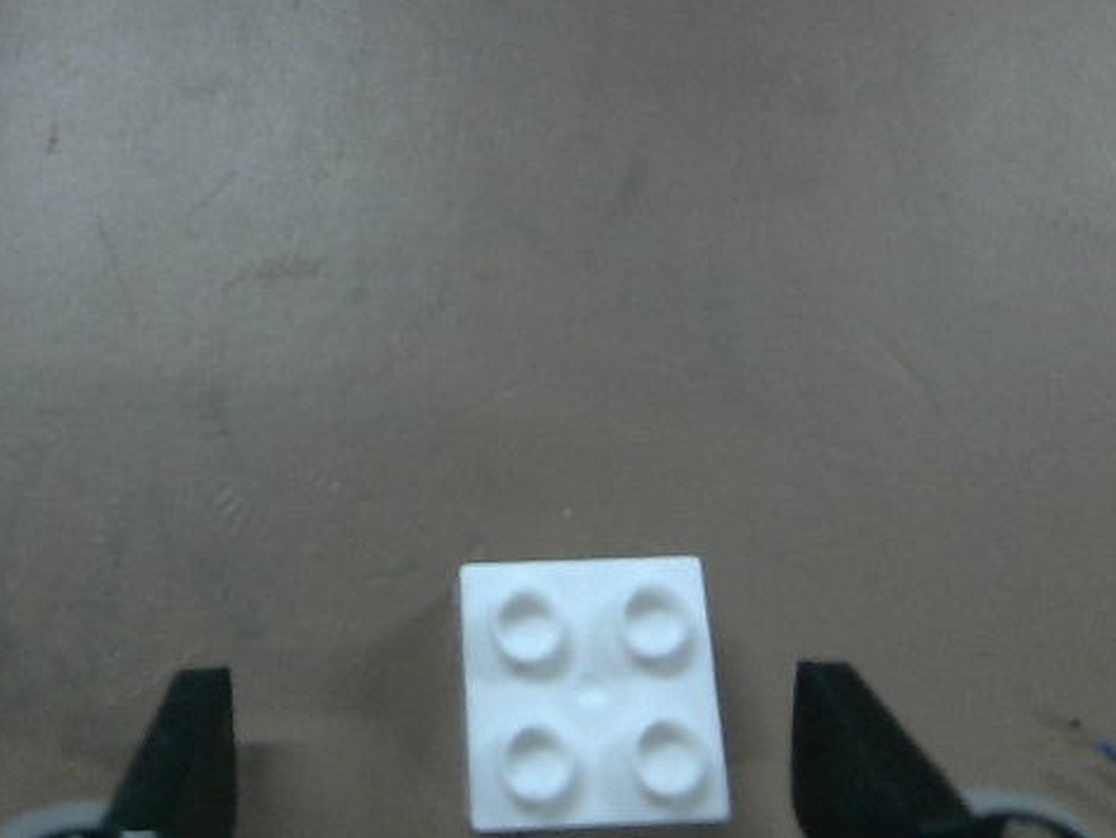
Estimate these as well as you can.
A gripper closing on the block needs an opening of about three centimetres.
The distance between the lens and the block is fourteen centimetres.
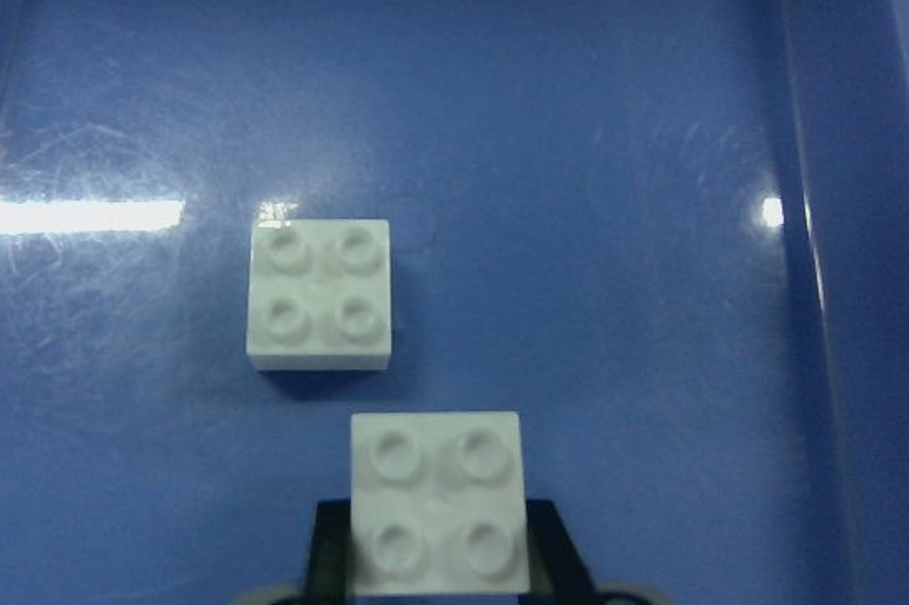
The distance between the lens and the block at (438, 503) is fourteen centimetres.
